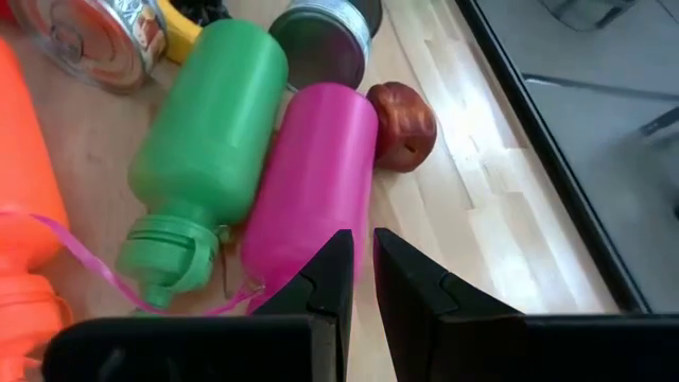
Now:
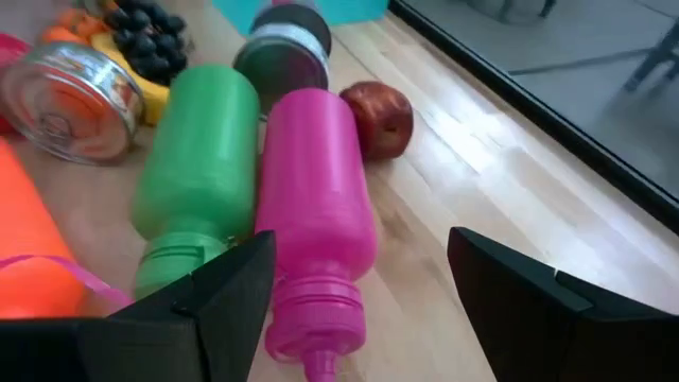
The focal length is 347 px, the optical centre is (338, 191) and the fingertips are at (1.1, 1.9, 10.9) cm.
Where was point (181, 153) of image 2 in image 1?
[196, 129]
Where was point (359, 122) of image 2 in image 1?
[381, 130]
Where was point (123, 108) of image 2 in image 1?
[144, 46]
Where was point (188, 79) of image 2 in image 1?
[220, 33]
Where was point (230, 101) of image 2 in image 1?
[256, 75]
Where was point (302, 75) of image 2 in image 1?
[340, 55]
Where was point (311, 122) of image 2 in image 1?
[333, 128]
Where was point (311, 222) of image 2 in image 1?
[304, 236]
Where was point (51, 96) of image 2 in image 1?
[68, 9]
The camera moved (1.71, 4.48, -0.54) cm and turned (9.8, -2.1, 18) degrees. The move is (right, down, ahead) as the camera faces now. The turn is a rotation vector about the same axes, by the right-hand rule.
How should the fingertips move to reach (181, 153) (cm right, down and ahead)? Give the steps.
Same point in image 1: (196, 129)
Lens distortion: small
Corrected for the turn = (196, 129) rotated by (-9.8, 2.1, -18) degrees = (208, 232)
Disparity in y = 232 − 153 = 79 px
Pixels from centre = 232 − 191 = 41 px
Depth = (focal length × move down − pixels from centre × move ahead) ÷ disparity = (347 × 4.48 − 41 × (-0.54)) ÷ 79 = (1554.56 − (-22.14)) ÷ 79 = 1576.7 ÷ 79 = 20.0 cm
Right of the camera = (x − centre x) × depth ÷ focal length = (181 − 338) × 20.0 ÷ 347 = -9.0 cm
Down from the camera = (y − centre y) × depth ÷ focal length = (153 − 191) × 20.0 ÷ 347 = -2.2 cm
Offset = (right, down, depth) − fingertips = (-9.0, -2.2, 20.0) − (1.1, 1.9, 10.9) = (-10.1, -4.1, 9.1) cm
Is that point where the fingertips would close? no
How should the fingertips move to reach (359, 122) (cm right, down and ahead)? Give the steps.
Same point in image 1: (381, 130)
Lens distortion: small
Corrected for the turn = (381, 130) rotated by (-9.8, 2.1, -18) degrees = (381, 177)
Disparity in y = 177 − 122 = 55 px
Pixels from centre = 177 − 191 = -14 px
Depth = (focal length × move down − pixels from centre × move ahead) ÷ disparity = (347 × 4.48 − (-14) × (-0.54)) ÷ 55 = (1554.56 − 7.56) ÷ 55 = 1547 ÷ 55 = 28.1 cm
Right of the camera = (x − centre x) × depth ÷ focal length = (359 − 338) × 28.1 ÷ 347 = 1.7 cm
Down from the camera = (y − centre y) × depth ÷ focal length = (122 − 191) × 28.1 ÷ 347 = -5.6 cm
Offset = (right, down, depth) − fingertips = (1.7, -5.6, 28.1) − (1.1, 1.9, 10.9) = (0.6, -7.5, 17.2) cm
Is that point where the fingertips would close? no
